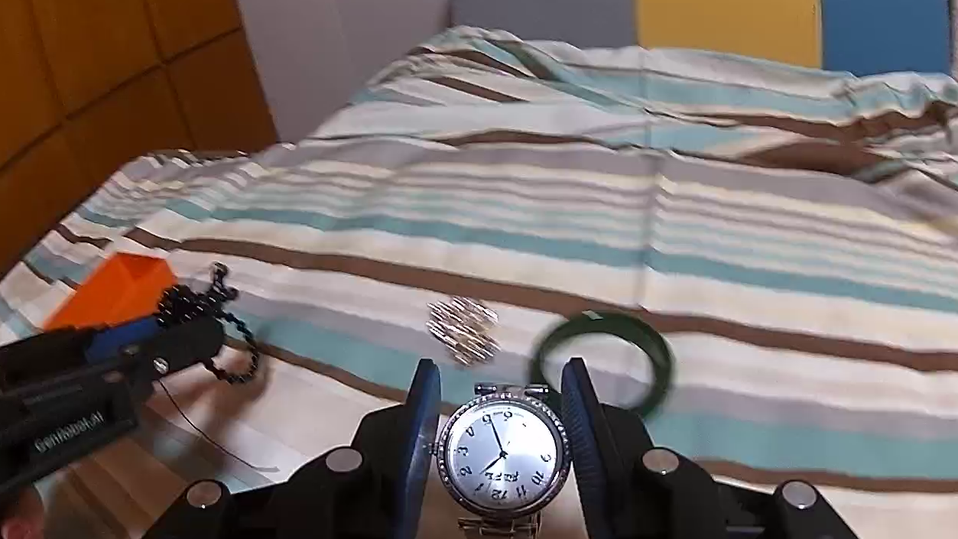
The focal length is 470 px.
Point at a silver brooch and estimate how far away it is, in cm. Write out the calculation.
Position in the image: (464, 332)
Edge pixels: (428, 333), (493, 329)
Size in the image = √((493 - 428)² + (333 - 329)²) = 65 px
Physical size ≈ 3.6 cm
Distance from the camera = focal length · physical size / size in the image = 470 · 3.6 / 65 = 26.0 cm
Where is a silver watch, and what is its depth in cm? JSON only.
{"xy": [503, 452], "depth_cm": 9.9}
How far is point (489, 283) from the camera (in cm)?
28.8
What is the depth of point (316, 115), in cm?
155.0
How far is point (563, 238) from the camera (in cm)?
31.3
